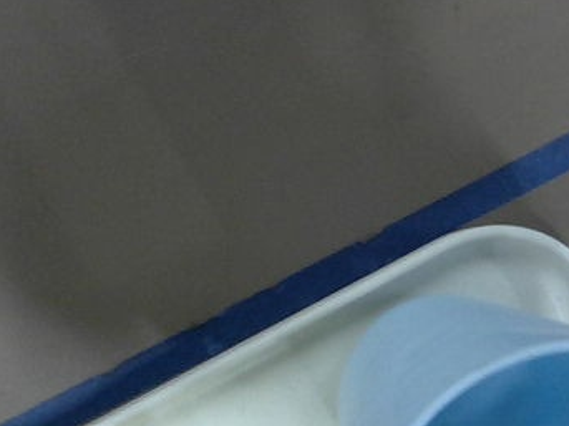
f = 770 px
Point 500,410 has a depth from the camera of 0.20 metres.
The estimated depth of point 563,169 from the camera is 0.21 metres.
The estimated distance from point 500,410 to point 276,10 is 0.12 metres.
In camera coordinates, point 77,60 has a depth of 0.20 metres.
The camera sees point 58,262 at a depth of 0.20 metres.
